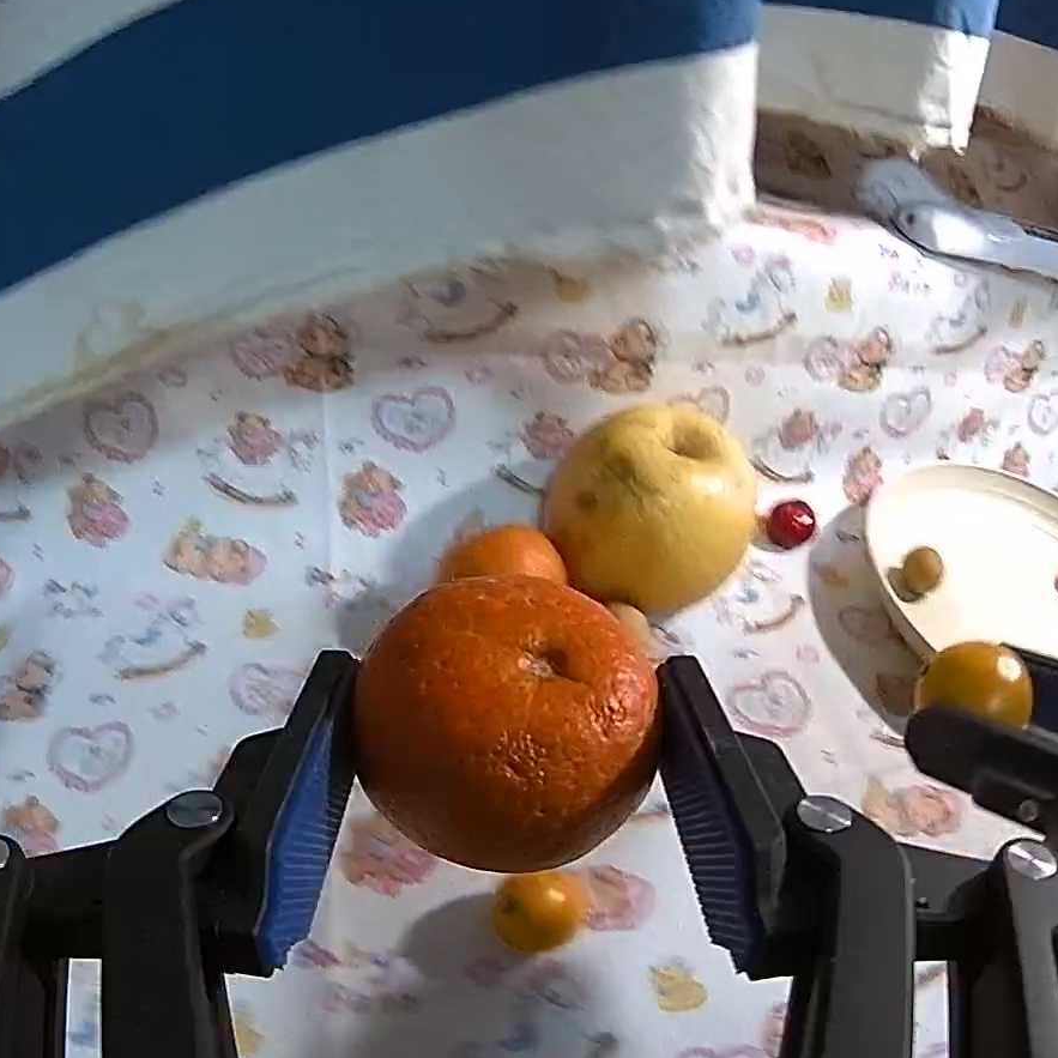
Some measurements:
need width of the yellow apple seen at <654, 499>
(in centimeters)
roughly 8.6cm
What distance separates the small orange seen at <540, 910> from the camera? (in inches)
Estimated at 7.1in.
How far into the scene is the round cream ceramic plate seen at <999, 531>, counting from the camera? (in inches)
Estimated at 13.8in.
